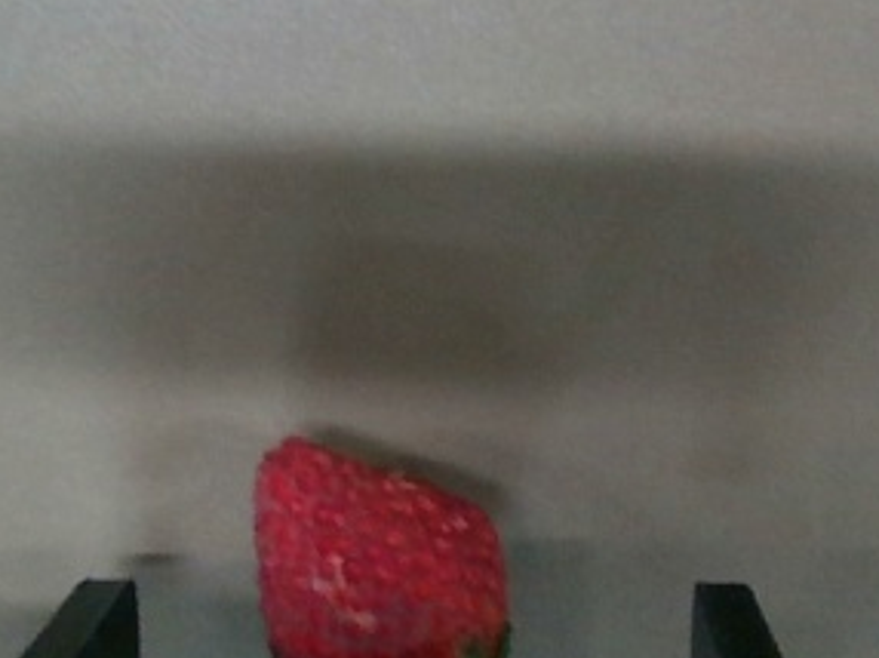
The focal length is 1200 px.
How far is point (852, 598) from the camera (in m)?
0.168
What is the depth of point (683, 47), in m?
0.153
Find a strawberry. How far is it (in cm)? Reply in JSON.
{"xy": [382, 582], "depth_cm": 13.6}
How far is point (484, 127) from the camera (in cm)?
15.2
